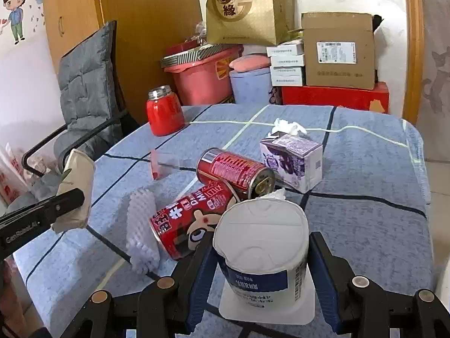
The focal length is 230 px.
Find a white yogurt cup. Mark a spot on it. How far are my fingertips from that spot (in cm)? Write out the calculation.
Where the fingertips would meet: pixel (262, 244), depth ≈ 12.9 cm
White yogurt cup: pixel (261, 237), depth ≈ 10.7 cm
Ahead = object depth − fingertip depth = 10.7 − 12.9 = -2.2 cm
Right of the fingertips ≈ -0.1 cm
Down from the fingertips ≈ -1.0 cm
Straight-line distance = √(ahead² + right² + down²) = √((-2.2)² + (-0.1)² + (-1.0)²) = 2.4 cm
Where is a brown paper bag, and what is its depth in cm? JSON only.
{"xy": [250, 3], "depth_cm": 60.3}
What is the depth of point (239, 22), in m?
0.664
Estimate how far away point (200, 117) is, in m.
0.522
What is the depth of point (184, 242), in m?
0.195
